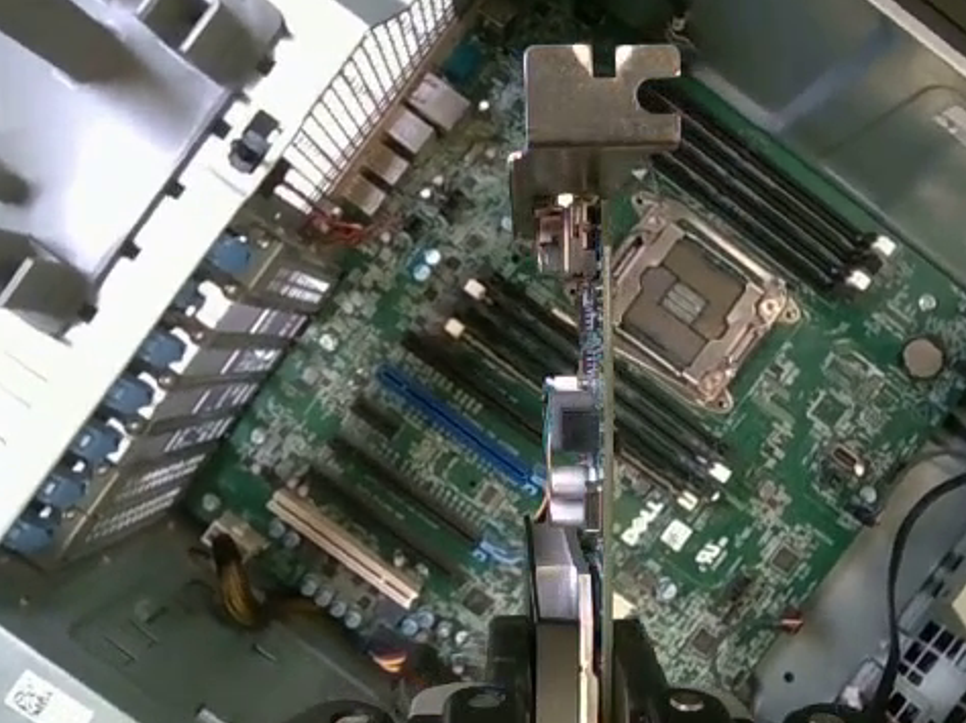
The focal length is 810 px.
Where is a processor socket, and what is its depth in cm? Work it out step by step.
Position in the image: (698, 304)
Edges: (639, 362), (728, 240)
Apparent size = √((728 - 639)² + (362 - 240)²) = 151 px
Real size ≈ 7.4 cm
Distance from the camera = focal length × real size / apparent size = 810 × 7.4 / 151 = 39.7 cm
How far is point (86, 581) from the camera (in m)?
0.309
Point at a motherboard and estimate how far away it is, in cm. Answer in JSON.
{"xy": [797, 351], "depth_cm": 40.0}
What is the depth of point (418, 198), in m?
0.391
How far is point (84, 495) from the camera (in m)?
0.287
